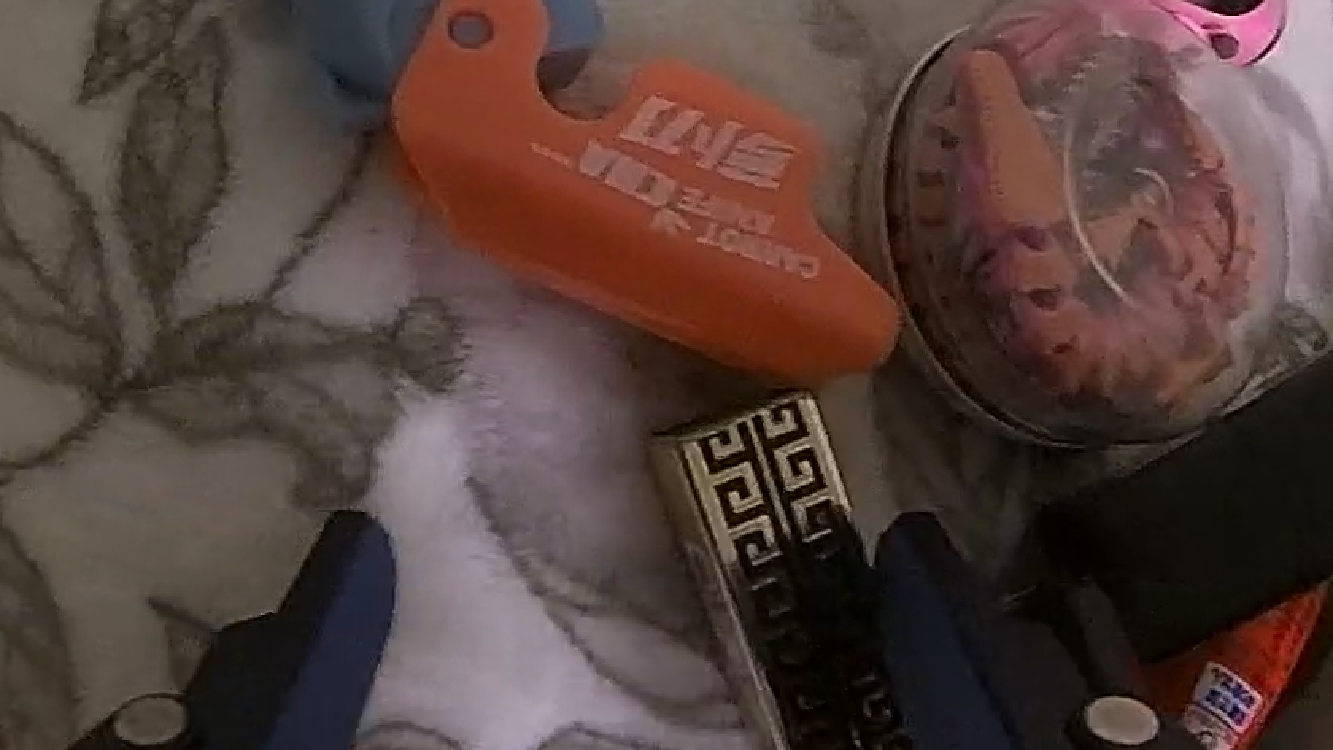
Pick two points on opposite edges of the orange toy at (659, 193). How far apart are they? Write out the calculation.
Real size: about 6.9 cm
Endpoints: (404, 69), (896, 310)
Apparent size = sqrt((896 - 404)^2 + (310 - 69)^2) = 548 px
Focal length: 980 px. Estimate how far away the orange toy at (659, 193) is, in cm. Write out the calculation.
Distance from the camera = focal length * real size / apparent size = 980 * 6.9 / 548 = 12.3 cm
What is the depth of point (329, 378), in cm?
12.6
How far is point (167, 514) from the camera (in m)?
0.118
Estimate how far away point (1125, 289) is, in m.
0.128
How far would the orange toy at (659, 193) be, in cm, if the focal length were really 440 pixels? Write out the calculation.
Distance from the camera = focal length * real size / apparent size = 440 * 6.9 / 548 = 5.5 cm
